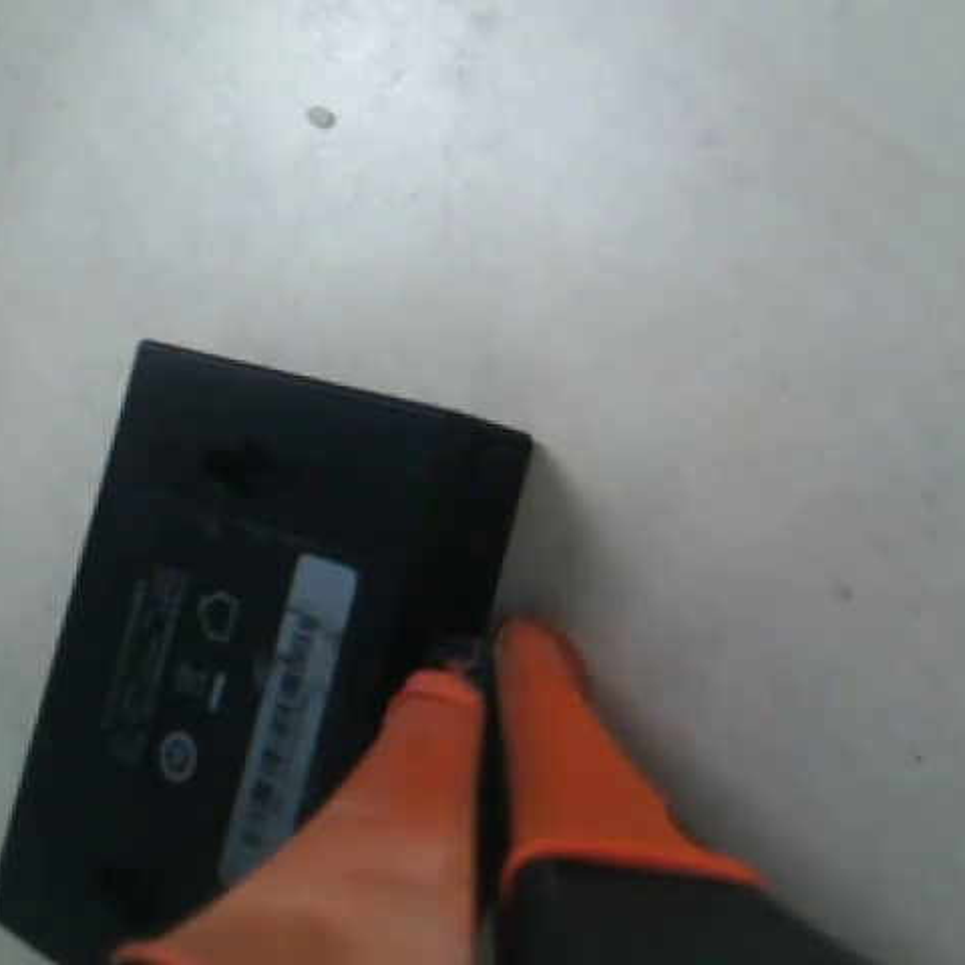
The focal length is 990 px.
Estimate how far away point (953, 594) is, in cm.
10.8
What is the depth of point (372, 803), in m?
0.079
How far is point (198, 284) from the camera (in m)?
0.170
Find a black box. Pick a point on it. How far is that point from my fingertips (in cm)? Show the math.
Where the fingertips would meet: at (496, 700), depth ~ 12.0 cm
Black box: at (294, 531), depth ~ 11.6 cm
Ahead = object depth - fingertip depth = 11.6 - 12.0 = -0.4 cm
Right of the fingertips ~ -2.4 cm
Down from the fingertips ~ -2.1 cm
Straight-line distance = sqrt(ahead**2 + right**2 + down**2) = sqrt((-0.4)**2 + (-2.4)**2 + (-2.1)**2) = 3.2 cm
